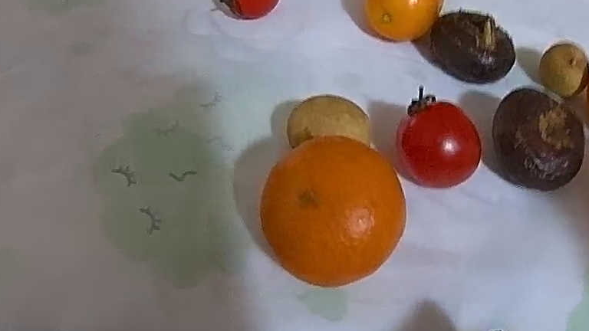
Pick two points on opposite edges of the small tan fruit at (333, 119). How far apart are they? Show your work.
Physical span ~ 2.7 cm
Endpoints: (286, 122), (369, 118)
Span in pixels = sqrt((369 - 286)**2 + (122 - 118)**2) = 83 px
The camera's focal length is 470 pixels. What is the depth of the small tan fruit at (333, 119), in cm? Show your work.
Depth = focal length * physical span / span in pixels = 470 * 2.7 / 83 = 15.3 cm
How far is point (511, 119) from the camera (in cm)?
15.4
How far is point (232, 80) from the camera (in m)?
0.181
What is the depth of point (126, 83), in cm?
17.6
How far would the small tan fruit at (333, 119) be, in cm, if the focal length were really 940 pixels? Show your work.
Depth = focal length * physical span / span in pixels = 940 * 2.7 / 83 = 30.6 cm
